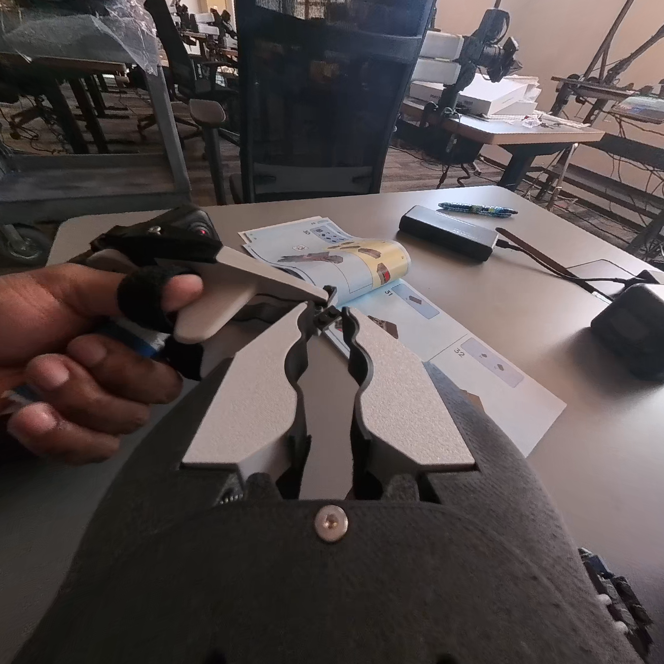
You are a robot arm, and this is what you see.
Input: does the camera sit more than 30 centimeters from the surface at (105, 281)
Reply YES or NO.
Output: NO
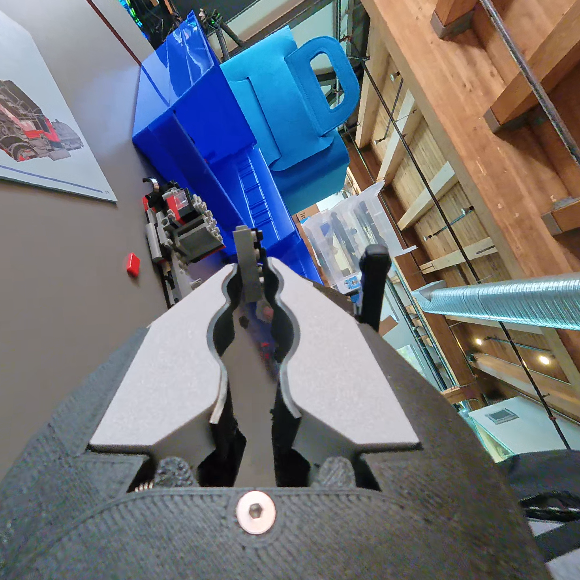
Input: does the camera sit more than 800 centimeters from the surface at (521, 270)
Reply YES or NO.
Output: NO
